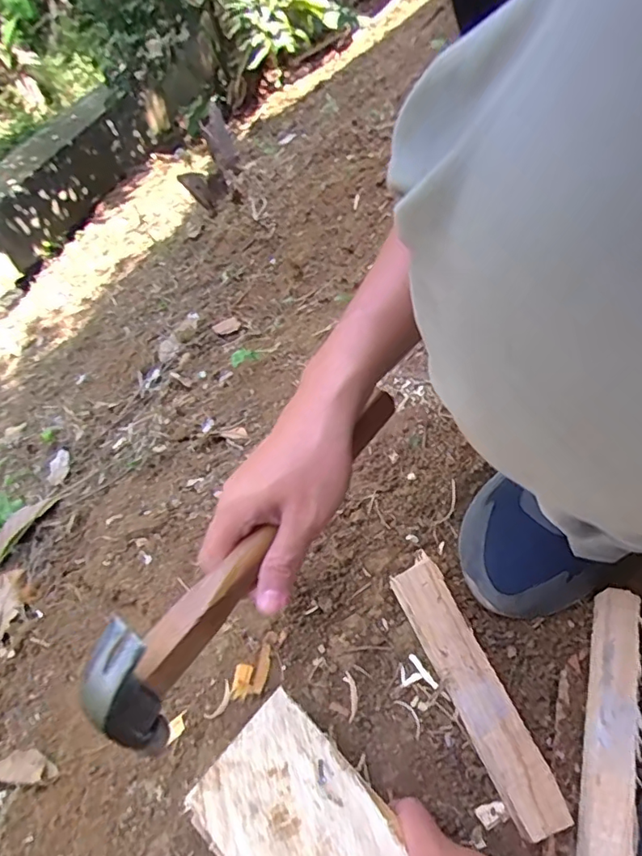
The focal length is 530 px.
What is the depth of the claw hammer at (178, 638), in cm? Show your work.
Edge pixels: (377, 394), (132, 750)
Real size across the line of sight ≈ 28.1 cm
Size in the image = sqrt((377 - 132)^2 + (750 - 394)^2) = 432 px
Distance = focal length * real size / size in the image = 530 * 28.1 / 432 = 34.5 cm
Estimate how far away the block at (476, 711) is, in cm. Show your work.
Edge pixels: (410, 568), (554, 835)
Real size across the line of sight ≈ 22.8 cm
Size in the image = sqrt((554 - 410)^2 + (835 - 568)^2) = 303 px
Distance = focal length * real size / size in the image = 530 * 22.8 / 303 = 39.9 cm
